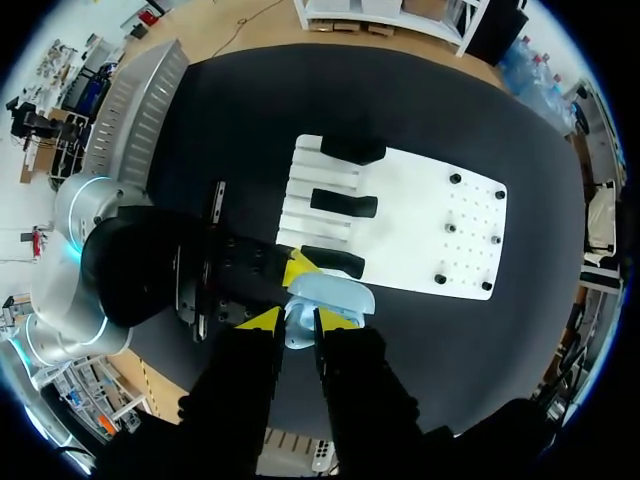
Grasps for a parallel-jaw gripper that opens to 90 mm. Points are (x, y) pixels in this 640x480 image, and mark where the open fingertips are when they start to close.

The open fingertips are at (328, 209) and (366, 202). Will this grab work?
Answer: No

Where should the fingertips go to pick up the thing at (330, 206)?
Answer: [[339, 224], [346, 186]]

